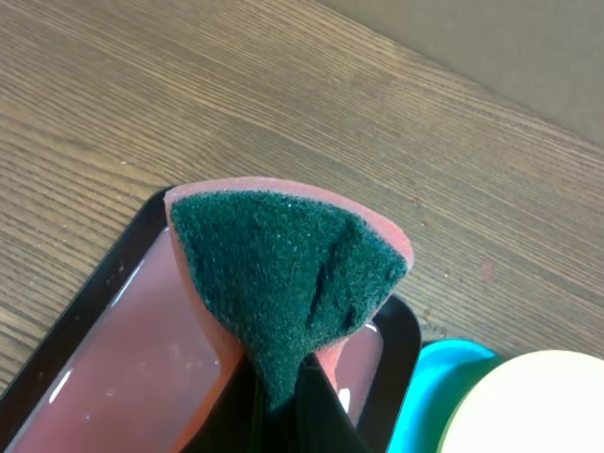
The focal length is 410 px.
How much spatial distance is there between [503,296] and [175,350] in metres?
0.25

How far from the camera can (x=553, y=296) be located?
0.34 meters

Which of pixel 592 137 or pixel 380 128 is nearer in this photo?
pixel 380 128

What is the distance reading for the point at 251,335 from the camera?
8.9cm

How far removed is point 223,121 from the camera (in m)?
0.33

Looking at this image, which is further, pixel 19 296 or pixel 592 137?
pixel 592 137

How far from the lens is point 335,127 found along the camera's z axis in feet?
1.16

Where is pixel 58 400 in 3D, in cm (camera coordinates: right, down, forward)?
(-13.8, 9.9, 22.0)

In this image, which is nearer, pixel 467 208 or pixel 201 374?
pixel 201 374

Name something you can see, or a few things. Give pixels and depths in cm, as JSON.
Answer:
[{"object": "folded green-and-orange sponge", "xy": [288, 272], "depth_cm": 9.3}, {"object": "small reddish tray", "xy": [131, 376], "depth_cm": 23.5}]

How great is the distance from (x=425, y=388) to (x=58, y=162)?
29.9 cm

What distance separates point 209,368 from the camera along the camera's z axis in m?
0.25

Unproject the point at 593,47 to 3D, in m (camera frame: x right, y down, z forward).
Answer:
(0.242, -0.149, 0.353)

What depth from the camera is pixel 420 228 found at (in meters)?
0.33

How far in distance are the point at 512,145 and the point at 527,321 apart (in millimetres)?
169

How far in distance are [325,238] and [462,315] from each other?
0.820ft

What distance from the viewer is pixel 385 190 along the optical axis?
1.114ft

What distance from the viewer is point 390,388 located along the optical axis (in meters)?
0.25
